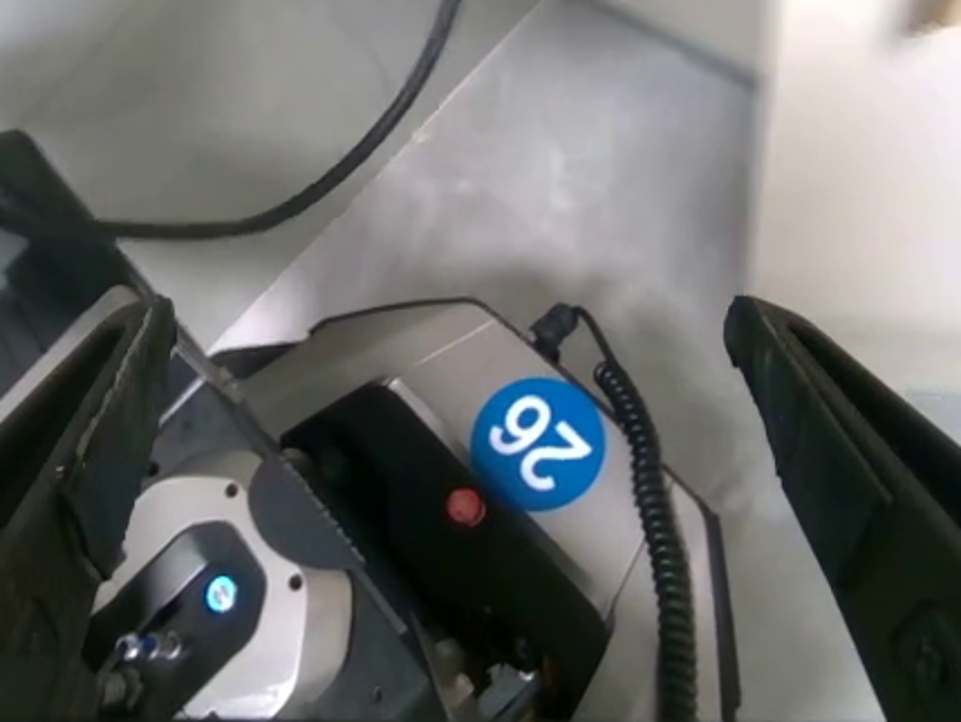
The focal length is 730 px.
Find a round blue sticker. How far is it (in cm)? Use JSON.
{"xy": [540, 436], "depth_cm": 52.5}
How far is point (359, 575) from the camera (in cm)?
36.4
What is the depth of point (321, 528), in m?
0.36
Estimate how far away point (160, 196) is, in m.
0.79
